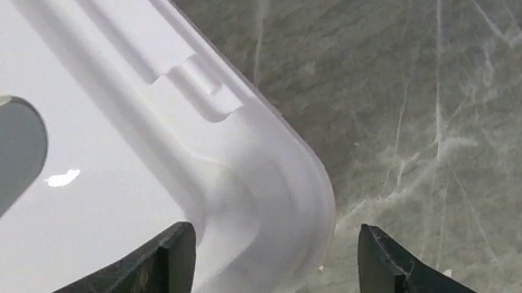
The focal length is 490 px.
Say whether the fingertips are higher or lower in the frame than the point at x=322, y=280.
higher
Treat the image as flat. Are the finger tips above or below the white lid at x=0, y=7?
below
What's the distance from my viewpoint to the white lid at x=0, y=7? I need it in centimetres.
17.2
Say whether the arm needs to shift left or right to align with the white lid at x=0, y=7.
left
